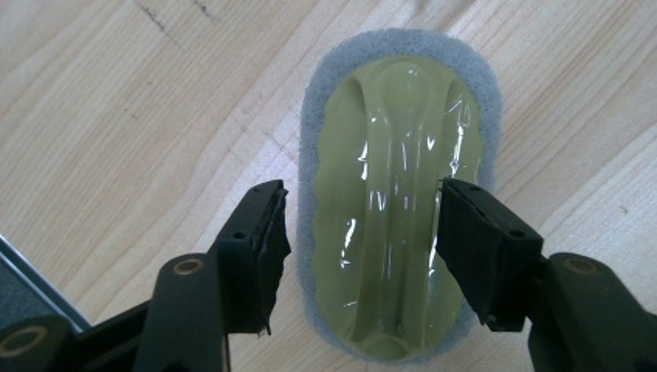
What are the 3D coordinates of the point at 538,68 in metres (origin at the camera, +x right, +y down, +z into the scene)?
(0.091, -0.050, 0.143)

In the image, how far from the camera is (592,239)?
0.476ft

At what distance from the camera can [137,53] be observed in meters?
0.164

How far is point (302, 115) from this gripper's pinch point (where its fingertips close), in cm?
6.3

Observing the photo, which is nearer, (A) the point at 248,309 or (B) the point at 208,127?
(A) the point at 248,309

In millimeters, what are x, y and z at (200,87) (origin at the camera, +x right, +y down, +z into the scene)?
(-61, -47, 162)

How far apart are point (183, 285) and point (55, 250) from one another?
0.169 metres

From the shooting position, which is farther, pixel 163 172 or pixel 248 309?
pixel 163 172

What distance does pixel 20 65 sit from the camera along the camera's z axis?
0.568 ft

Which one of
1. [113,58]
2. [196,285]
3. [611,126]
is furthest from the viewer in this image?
[113,58]

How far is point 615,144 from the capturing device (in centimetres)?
14.1

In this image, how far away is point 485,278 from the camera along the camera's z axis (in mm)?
76

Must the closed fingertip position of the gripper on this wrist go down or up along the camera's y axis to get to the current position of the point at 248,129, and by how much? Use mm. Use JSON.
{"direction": "up", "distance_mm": 34}

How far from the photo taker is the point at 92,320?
183 millimetres

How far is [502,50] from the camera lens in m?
0.144

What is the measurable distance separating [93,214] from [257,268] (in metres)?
0.149

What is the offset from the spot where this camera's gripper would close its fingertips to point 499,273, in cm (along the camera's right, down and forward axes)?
(2.7, 1.2, -4.0)

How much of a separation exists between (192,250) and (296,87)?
0.097m

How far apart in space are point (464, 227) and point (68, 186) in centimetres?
19.5

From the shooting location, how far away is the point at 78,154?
0.174m

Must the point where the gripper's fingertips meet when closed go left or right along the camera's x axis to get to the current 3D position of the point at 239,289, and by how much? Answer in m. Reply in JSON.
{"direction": "left", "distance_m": 0.030}

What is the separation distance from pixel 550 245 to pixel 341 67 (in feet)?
0.402

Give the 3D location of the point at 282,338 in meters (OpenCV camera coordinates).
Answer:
(-0.022, 0.078, 0.169)

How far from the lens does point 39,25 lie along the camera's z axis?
17.0cm

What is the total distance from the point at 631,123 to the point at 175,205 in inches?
8.25

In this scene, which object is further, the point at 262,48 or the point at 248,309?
the point at 262,48

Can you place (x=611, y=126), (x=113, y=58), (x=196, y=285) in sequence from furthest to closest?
(x=113, y=58) → (x=611, y=126) → (x=196, y=285)
